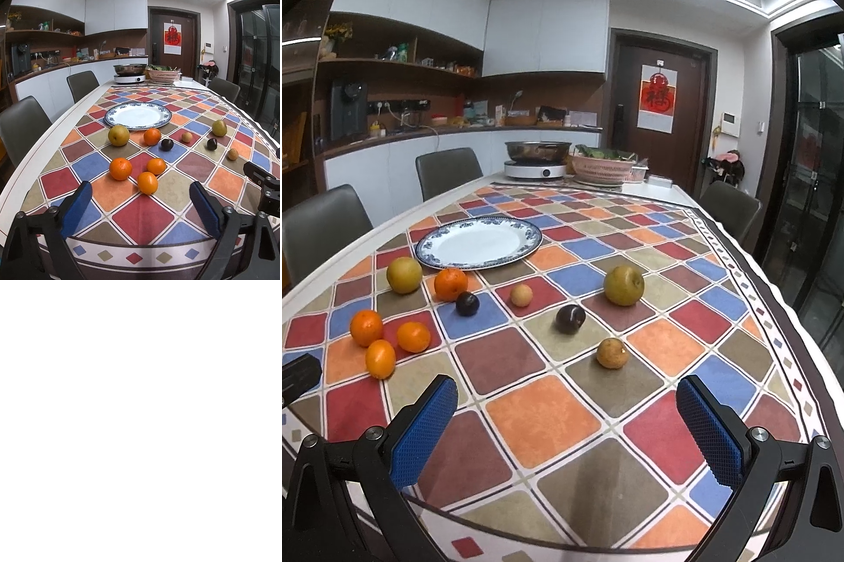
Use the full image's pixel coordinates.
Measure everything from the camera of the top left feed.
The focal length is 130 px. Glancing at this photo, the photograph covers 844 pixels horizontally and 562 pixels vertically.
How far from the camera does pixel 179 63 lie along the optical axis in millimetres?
2197

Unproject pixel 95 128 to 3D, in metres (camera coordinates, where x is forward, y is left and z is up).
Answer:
(0.387, 0.137, 0.037)

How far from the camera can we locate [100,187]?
21.3 centimetres

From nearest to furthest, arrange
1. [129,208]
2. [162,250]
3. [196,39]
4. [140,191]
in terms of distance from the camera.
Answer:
[162,250], [129,208], [140,191], [196,39]

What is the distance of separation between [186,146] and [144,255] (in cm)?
24.8

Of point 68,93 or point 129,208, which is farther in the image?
point 68,93

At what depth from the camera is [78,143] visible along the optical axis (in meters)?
0.322

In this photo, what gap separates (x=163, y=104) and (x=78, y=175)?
442 mm

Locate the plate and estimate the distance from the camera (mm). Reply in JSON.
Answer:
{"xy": [138, 117], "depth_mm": 427}

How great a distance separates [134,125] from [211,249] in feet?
1.146

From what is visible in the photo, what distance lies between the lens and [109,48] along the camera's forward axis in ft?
6.220

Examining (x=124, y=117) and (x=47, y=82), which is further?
(x=47, y=82)

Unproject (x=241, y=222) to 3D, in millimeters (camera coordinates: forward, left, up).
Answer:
(49, -60, -48)

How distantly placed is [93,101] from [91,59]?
178.5 centimetres

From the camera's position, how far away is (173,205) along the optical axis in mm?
182

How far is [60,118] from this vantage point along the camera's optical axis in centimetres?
46.7

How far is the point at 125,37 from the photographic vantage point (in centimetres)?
179.1

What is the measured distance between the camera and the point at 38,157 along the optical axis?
0.277 metres
